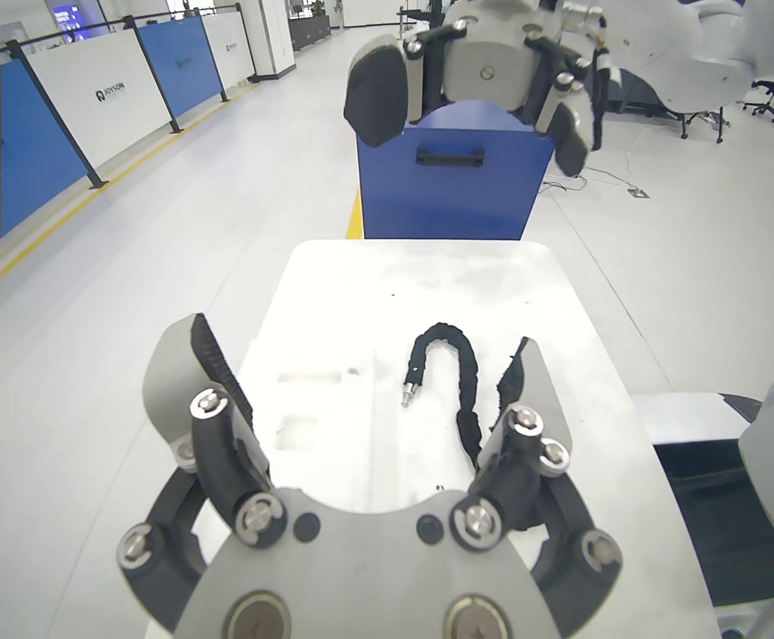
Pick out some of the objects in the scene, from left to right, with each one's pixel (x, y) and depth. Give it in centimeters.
- white barrier panel: [104, 89], 251.1 cm
- blue barrier panel: [179, 55], 328.5 cm
- white barrier panel: [226, 36], 400.4 cm
- white barrier panel: [356, 13], 509.7 cm
- blue metal cabinet: [469, 169], 61.4 cm

